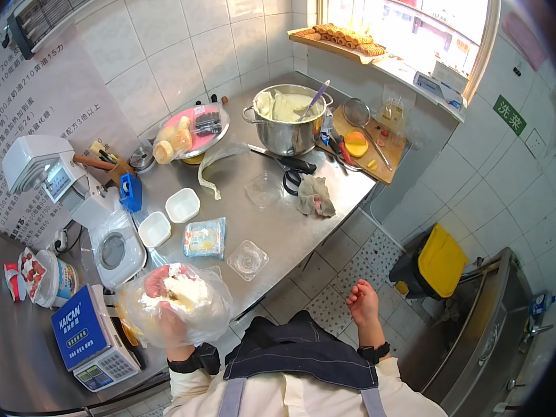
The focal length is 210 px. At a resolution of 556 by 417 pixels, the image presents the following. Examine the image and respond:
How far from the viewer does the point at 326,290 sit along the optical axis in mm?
1263

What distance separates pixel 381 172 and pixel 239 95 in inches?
31.90

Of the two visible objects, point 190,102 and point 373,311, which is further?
point 190,102

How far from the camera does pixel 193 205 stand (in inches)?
26.22

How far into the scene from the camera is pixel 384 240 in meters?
1.418

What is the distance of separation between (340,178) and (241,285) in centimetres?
51.0

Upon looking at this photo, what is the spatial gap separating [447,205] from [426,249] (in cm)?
26.5

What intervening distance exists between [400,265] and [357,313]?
1.090m

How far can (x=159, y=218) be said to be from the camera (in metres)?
0.641

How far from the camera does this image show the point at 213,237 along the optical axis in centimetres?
60.8

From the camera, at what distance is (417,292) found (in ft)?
3.426

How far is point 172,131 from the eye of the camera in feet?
1.997

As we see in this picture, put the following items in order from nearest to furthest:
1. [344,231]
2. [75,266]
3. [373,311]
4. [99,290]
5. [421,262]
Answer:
[373,311]
[99,290]
[75,266]
[421,262]
[344,231]

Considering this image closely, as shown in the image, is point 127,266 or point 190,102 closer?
point 127,266

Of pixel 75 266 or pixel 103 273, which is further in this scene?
pixel 75 266

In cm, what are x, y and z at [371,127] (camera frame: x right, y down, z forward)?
(42.0, -35.8, 83.8)

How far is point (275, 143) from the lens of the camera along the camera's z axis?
2.319ft

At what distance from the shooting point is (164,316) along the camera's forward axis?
0.227m

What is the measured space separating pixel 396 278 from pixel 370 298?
41.91 inches

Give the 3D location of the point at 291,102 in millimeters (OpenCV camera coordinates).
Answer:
(57, -395, 732)

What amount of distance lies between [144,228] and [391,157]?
38.25 inches

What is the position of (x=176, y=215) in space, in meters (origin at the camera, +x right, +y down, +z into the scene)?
(-0.339, 0.023, 0.657)

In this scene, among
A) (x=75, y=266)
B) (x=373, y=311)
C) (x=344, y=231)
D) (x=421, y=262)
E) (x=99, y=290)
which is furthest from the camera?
(x=344, y=231)
